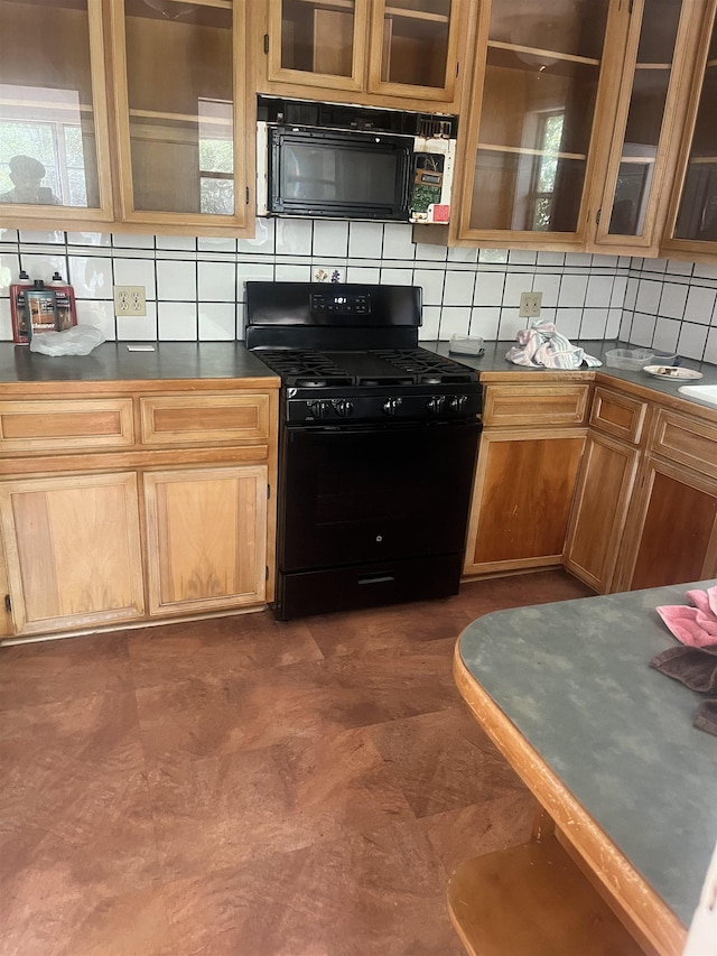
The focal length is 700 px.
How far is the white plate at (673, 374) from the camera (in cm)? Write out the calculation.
Opposite edges: (643, 370), (701, 377)
Actual span ≈ 21.1 cm
Apparent span = sqrt((701 - 643)^2 + (377 - 370)^2) = 58 px
Depth = focal length * actual span / apparent span = 700 * 21.1 / 58 = 254.7 cm
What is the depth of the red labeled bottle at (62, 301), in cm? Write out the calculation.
Opposite edges: (57, 271), (69, 329)
Actual span ≈ 20.1 cm
Apparent span = sqrt((69 - 57)^2 + (329 - 271)^2) = 59 px
Depth = focal length * actual span / apparent span = 700 * 20.1 / 59 = 238.5 cm
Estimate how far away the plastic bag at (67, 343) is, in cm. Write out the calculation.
Opposite edges: (30, 342), (104, 339)
Actual span ≈ 24.3 cm
Apparent span = sqrt((104 - 30)^2 + (342 - 339)^2) = 74 px
Depth = focal length * actual span / apparent span = 700 * 24.3 / 74 = 229.9 cm
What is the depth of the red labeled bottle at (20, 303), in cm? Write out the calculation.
Opposite edges: (22, 270), (17, 345)
Actual span ≈ 24.9 cm
Apparent span = sqrt((22 - 17)^2 + (345 - 270)^2) = 75 px
Depth = focal length * actual span / apparent span = 700 * 24.9 / 75 = 232.4 cm
